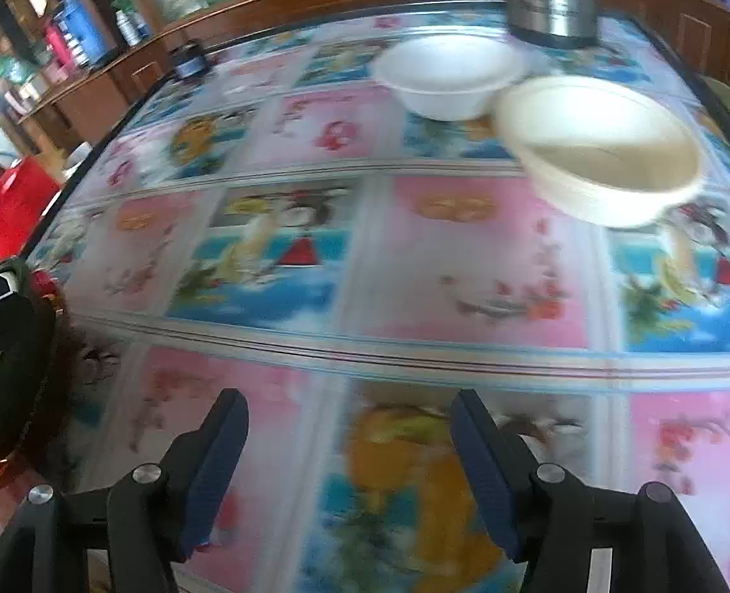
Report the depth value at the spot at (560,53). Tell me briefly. Seen from the camera, the spot at (560,53) lies at a depth of 34.4 centimeters.
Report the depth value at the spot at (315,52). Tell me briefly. Seen from the camera, the spot at (315,52) lies at a depth of 45.0 centimeters.
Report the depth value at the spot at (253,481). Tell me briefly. Seen from the camera, the spot at (253,481) lies at a depth of 17.7 centimeters.
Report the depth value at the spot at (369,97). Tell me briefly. Seen from the camera, the spot at (369,97) lies at a depth of 34.6 centimeters.
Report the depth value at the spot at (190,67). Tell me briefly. Seen from the camera, the spot at (190,67) lies at a depth of 49.4 centimeters.
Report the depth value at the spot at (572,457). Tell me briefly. Seen from the camera, the spot at (572,457) lies at a depth of 15.1 centimeters.
